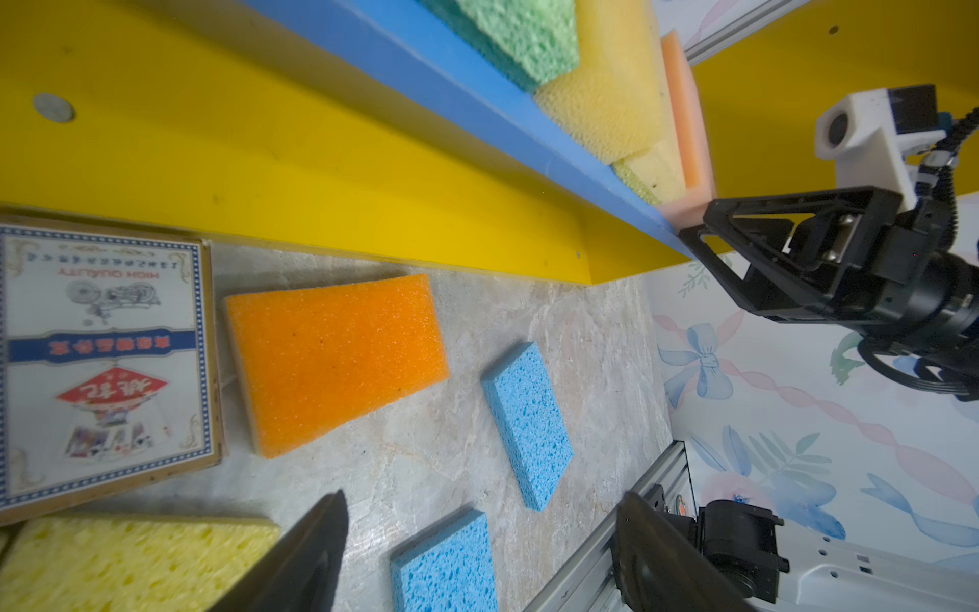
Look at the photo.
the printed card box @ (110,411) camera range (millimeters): 118
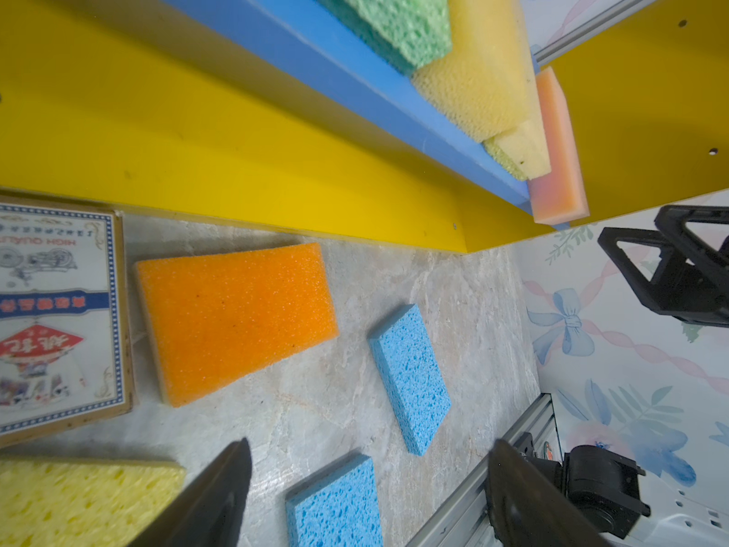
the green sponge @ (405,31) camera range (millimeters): 96
